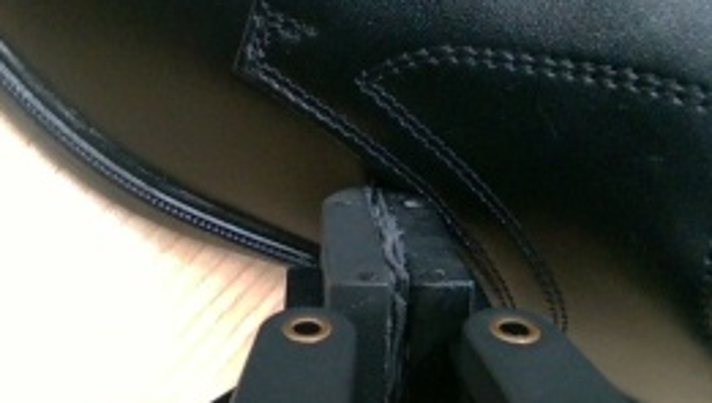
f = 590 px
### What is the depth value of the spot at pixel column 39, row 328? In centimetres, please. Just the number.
12.2

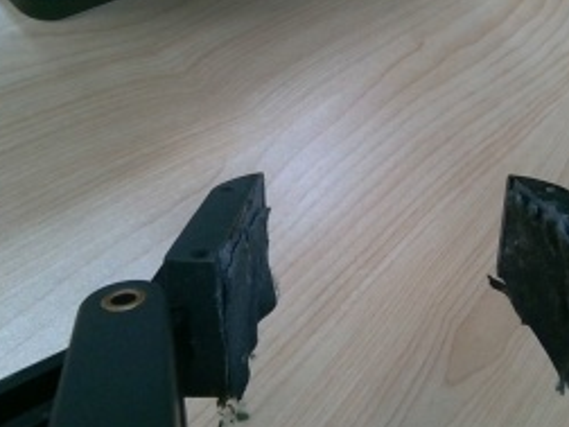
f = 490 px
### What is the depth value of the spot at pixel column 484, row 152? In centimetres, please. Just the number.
26.2

